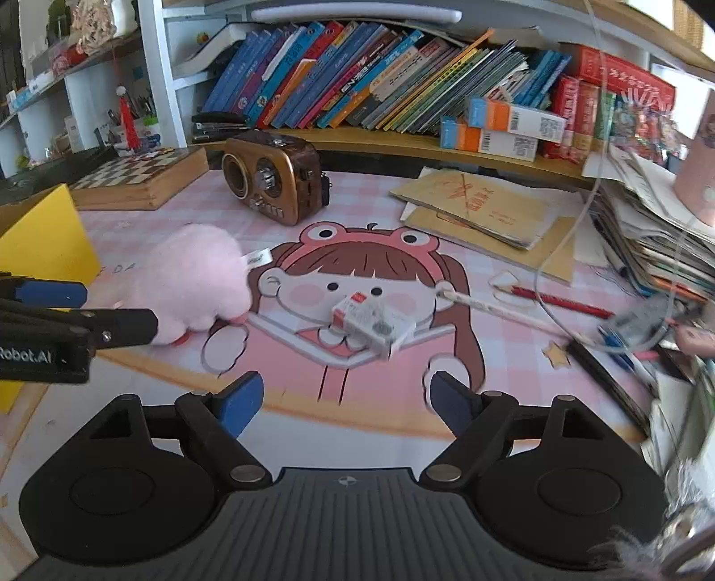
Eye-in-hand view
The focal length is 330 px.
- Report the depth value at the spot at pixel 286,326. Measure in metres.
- I'd estimate 0.253 m.
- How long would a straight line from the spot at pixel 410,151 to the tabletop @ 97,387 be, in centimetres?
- Estimated: 47.3 cm.
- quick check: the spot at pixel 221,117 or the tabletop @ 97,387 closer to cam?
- It's the tabletop @ 97,387.
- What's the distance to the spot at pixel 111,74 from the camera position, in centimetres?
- Somewhere near 60.6 cm.
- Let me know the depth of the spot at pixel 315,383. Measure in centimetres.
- It's 21.4 cm away.
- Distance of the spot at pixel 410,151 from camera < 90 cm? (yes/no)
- yes
